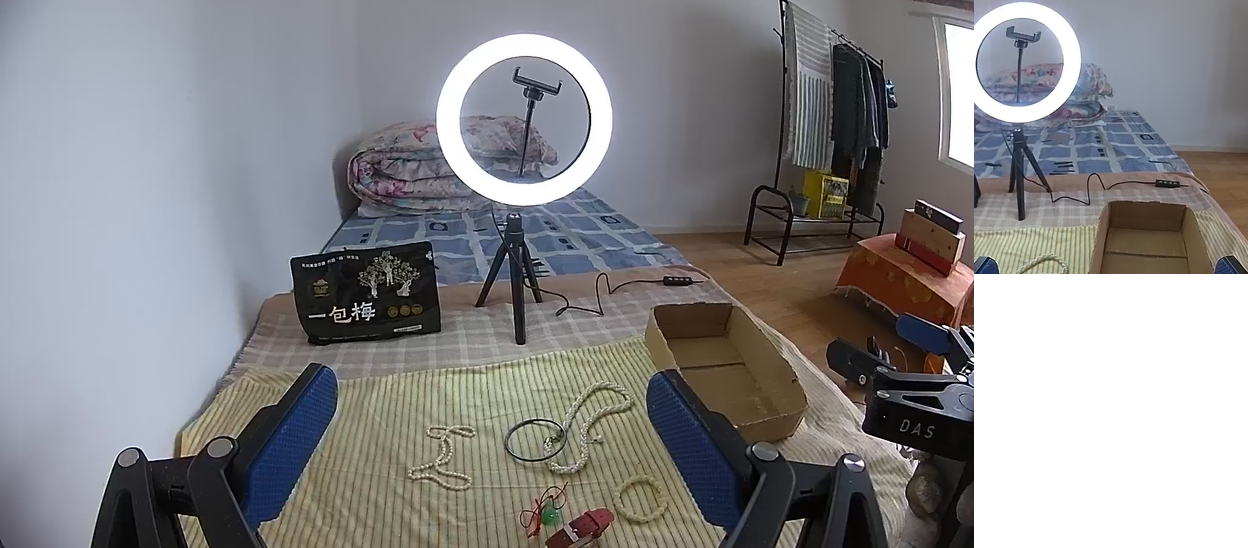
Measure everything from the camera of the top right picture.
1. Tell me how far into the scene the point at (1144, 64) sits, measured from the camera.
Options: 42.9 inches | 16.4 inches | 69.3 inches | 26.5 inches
69.3 inches
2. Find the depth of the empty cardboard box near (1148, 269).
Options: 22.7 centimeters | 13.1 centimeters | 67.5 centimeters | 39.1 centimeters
39.1 centimeters
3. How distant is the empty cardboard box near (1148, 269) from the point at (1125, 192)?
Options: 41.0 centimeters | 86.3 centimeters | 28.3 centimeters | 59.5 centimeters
28.3 centimeters
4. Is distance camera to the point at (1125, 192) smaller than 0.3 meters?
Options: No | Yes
No
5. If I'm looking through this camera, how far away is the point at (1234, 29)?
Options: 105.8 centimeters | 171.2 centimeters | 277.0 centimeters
171.2 centimeters
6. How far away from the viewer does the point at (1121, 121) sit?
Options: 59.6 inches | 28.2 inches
59.6 inches
